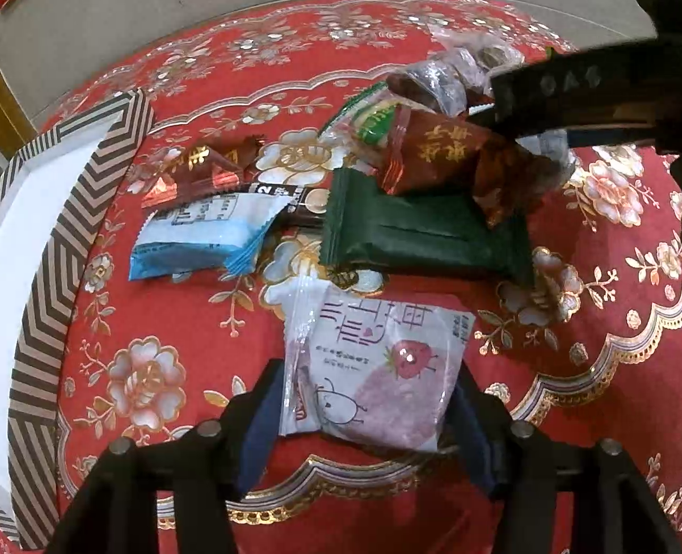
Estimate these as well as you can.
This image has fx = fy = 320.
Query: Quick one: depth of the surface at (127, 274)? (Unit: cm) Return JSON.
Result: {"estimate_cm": 16.4}
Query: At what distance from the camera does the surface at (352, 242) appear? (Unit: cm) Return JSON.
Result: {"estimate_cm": 14.1}
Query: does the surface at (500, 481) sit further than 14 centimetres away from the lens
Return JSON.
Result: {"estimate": false}
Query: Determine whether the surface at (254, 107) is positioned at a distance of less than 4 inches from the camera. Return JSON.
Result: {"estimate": false}
